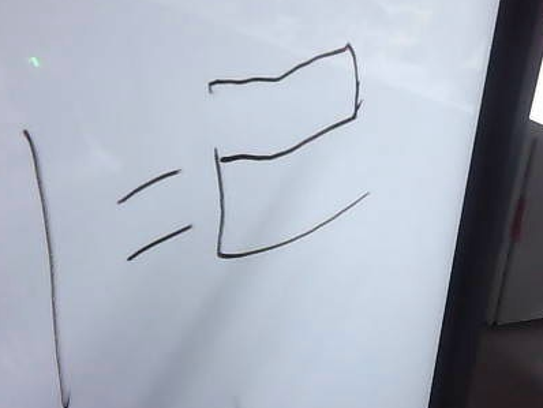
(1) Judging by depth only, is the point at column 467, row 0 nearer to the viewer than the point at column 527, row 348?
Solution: yes
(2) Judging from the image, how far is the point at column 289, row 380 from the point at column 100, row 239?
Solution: roughly 17.1 cm
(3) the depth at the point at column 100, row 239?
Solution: roughly 25.0 cm
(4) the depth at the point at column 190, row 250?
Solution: roughly 28.0 cm
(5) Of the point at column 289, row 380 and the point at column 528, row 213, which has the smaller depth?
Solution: the point at column 289, row 380
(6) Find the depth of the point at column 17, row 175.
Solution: roughly 21.9 cm
